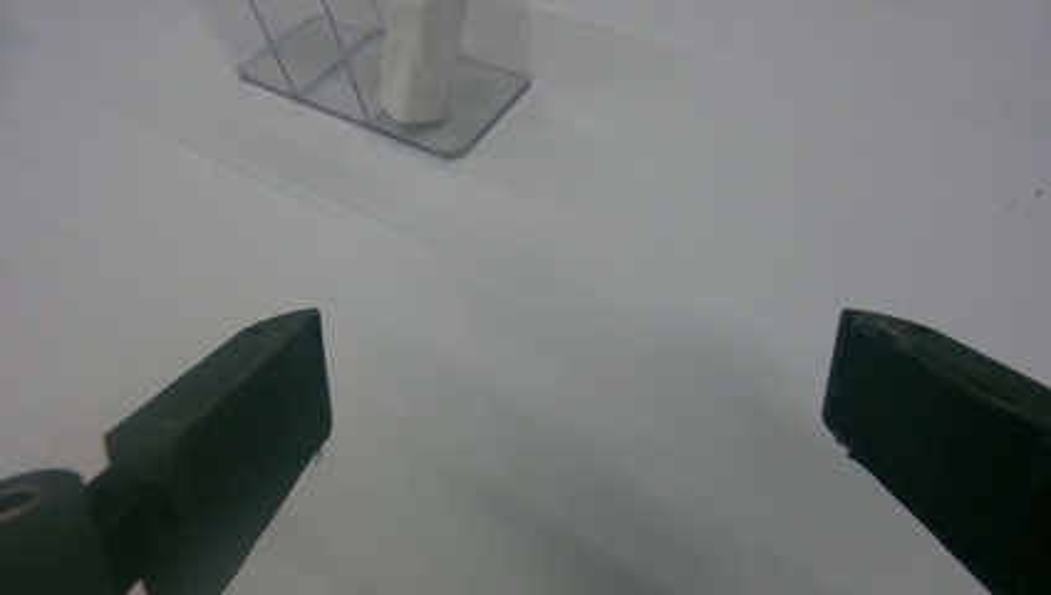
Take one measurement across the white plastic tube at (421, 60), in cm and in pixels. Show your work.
Actual size ≈ 2.4 cm
Endpoints: (382, 57), (454, 63)
Size in pixels = √((454 - 382)² + (63 - 57)²) = 72 px
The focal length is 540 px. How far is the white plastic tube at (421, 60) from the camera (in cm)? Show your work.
Distance from the camera = focal length × actual size / size in pixels = 540 × 2.4 / 72 = 18.0 cm
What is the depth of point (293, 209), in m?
0.20
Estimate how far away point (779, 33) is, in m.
0.24
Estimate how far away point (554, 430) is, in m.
0.14
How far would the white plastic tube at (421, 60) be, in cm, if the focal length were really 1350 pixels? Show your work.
Distance from the camera = focal length × actual size / size in pixels = 1350 × 2.4 / 72 = 45.0 cm
